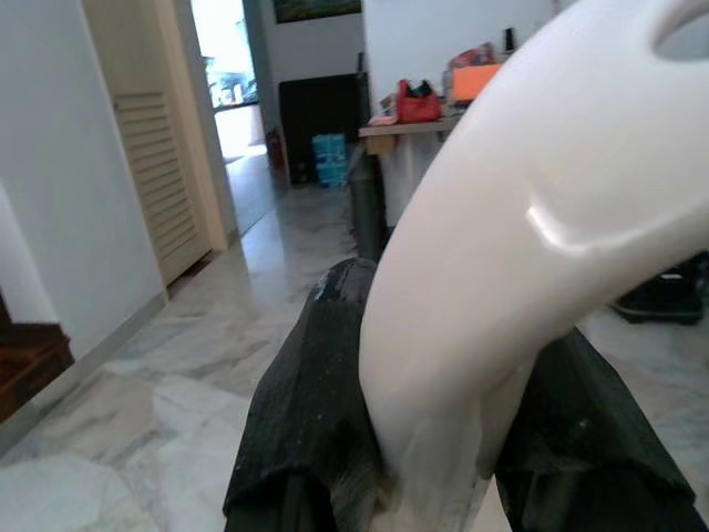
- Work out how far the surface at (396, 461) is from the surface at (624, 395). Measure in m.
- ~0.035 m
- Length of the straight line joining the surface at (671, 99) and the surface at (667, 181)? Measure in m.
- Around 0.008 m, point to point.
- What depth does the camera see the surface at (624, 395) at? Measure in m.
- That's 0.065 m.
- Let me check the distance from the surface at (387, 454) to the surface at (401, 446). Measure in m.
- About 0.004 m, straight-line.
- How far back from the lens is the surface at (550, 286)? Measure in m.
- 0.054 m or so.
